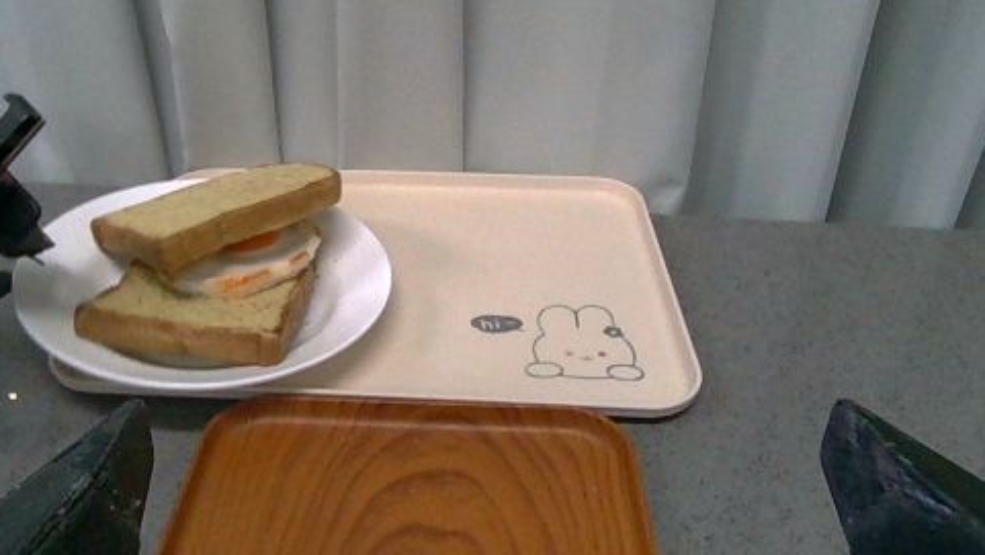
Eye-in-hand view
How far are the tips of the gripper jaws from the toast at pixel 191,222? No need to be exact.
About 416 mm straight-line.
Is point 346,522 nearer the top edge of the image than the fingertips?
No.
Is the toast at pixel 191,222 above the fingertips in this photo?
Yes.
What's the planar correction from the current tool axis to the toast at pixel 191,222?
Move 138 mm to the left and 169 mm down.
